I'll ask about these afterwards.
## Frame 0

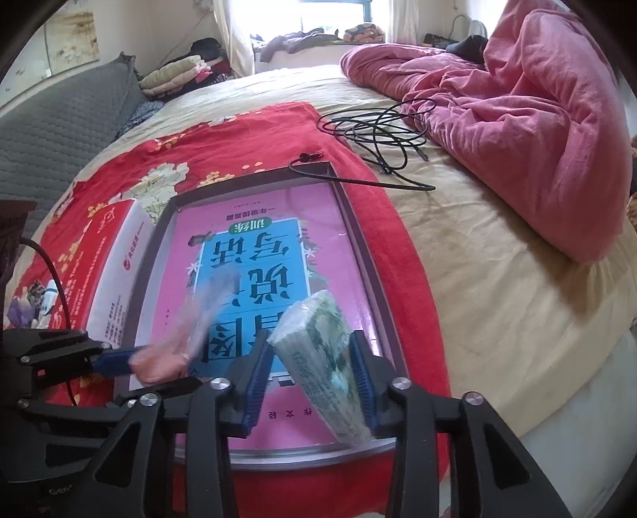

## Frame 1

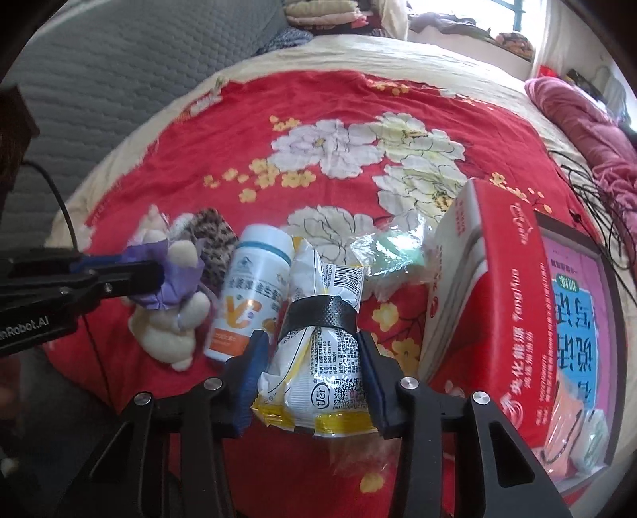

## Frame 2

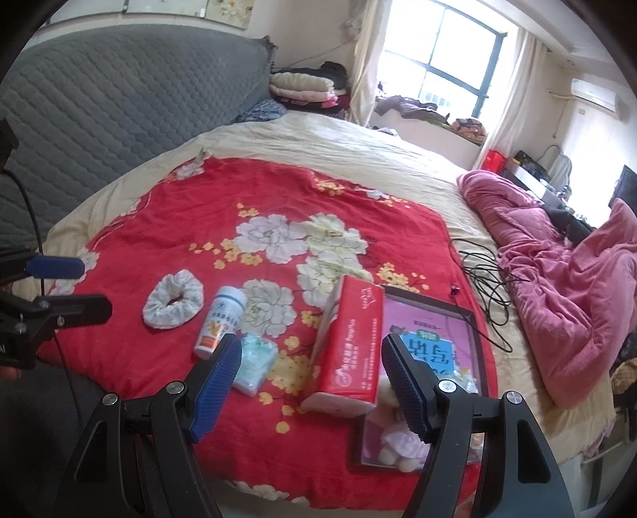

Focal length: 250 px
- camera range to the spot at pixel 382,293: 35 cm
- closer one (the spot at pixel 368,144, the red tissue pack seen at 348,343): the red tissue pack seen at 348,343
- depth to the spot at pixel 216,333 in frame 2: 30 cm
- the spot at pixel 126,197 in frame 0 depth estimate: 39 cm
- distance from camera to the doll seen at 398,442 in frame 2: 23 cm
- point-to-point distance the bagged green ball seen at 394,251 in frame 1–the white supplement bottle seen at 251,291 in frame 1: 10 cm
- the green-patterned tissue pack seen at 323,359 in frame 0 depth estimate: 11 cm
